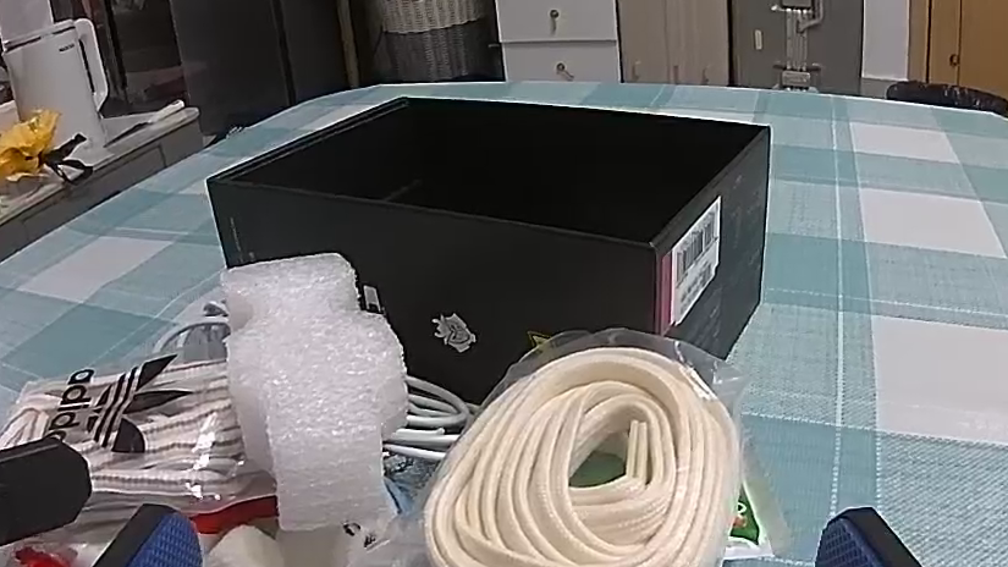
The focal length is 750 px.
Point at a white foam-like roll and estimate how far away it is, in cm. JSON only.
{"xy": [612, 560], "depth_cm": 13.3}
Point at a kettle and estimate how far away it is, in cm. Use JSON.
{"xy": [56, 69], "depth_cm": 102.8}
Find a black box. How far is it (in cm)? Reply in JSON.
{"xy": [490, 224], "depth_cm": 19.5}
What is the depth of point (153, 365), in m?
0.200
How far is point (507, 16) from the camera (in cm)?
202.6
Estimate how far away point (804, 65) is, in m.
1.755
